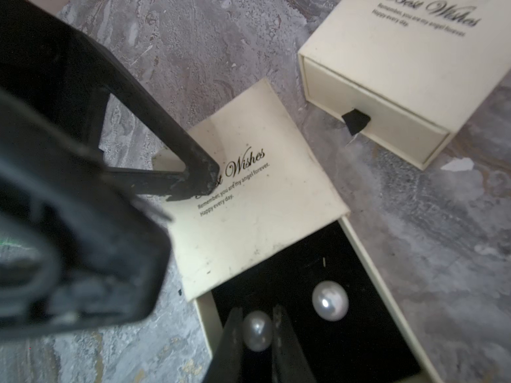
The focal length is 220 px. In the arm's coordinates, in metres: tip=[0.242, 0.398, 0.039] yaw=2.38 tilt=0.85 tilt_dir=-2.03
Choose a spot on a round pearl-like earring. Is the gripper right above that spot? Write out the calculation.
Round pearl-like earring: at (257, 322)
Where the gripper would land: (260, 321)
Offset right in the image ≈ 0.002 m
Offset up in the image ≈ 0.001 m
Image right, in the arm's axes = (cos(yaw), sin(yaw)) = (cos(2.38), sin(2.38)) = (-0.724, 0.690)
Image up, in the arm's axes = (-sin(yaw), cos(yaw)) = (-0.690, -0.724)
Move = offset right * image right + offset up * image up = 0.002 * (-0.724, 0.690) + 0.001 * (-0.690, -0.724) = (-0.002, 0.001) m
New position = tip + move = (0.242, 0.398) + (-0.002, 0.001) = (0.240, 0.399) m
Distance to move = sqrt((-0.002)^2 + 0.001^2) = 0.002 m
Lined up (within 0.02 m)? 0.002 < 0.02, so yes
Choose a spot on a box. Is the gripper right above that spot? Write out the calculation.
Box: at (407, 61)
Where the gripper would land: (260, 321)
Offset right in the image ≈ 0.070 m
Offset up in the image ≈ 0.097 m
Image right, in the arm's axes = (cos(yaw), sin(yaw)) = (cos(2.38), sin(2.38)) = (-0.724, 0.690)
Image up, in the arm's axes = (-sin(yaw), cos(yaw)) = (-0.690, -0.724)
Move = offset right * image right + offset up * image up = 0.070 * (-0.724, 0.690) + 0.097 * (-0.690, -0.724) = (-0.118, -0.022) m
New position = tip + move = (0.242, 0.398) + (-0.118, -0.022) = (0.124, 0.376) m
Distance to move = sqrt((-0.118)^2 + (-0.022)^2) = 0.120 m
Lined up (within 0.02 m)? 0.120 >= 0.02, so no
